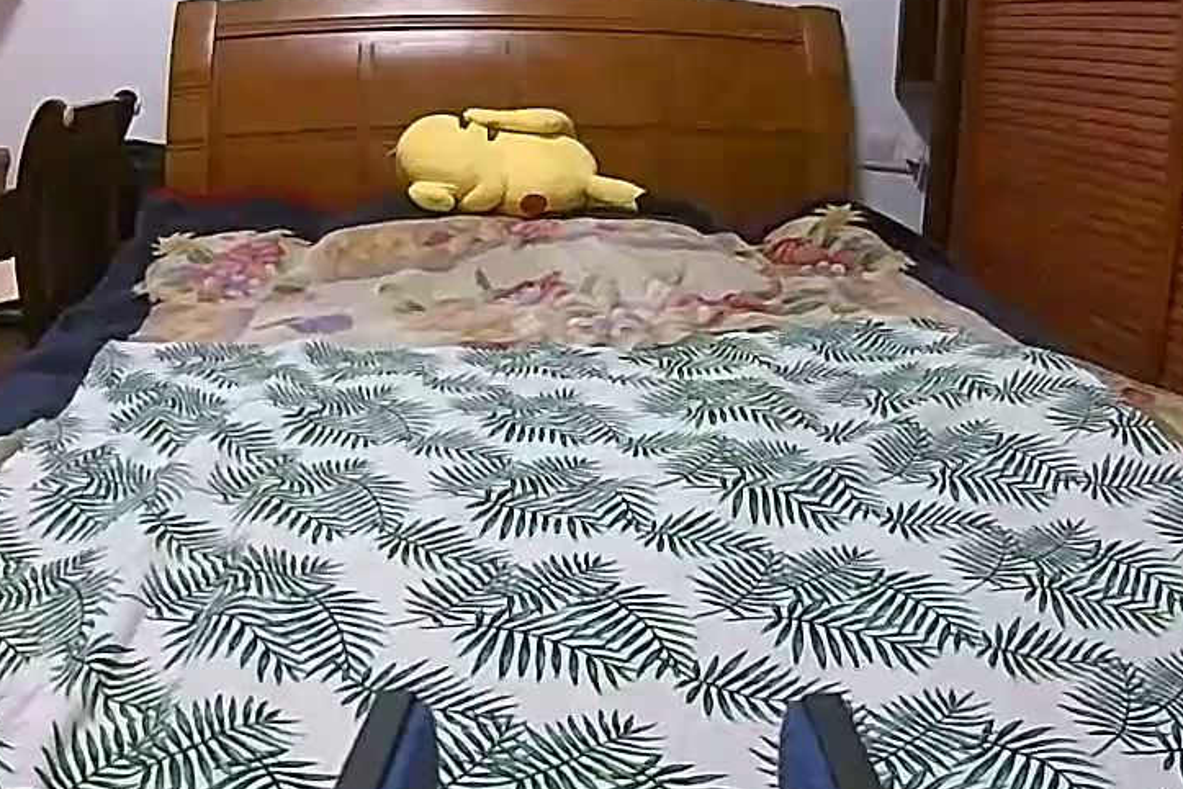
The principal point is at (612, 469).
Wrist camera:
What would the coordinates of the yellow plush toy be in the camera's reference frame (x right, y down, z forward), in cm?

(-22.9, -56.7, 181.2)

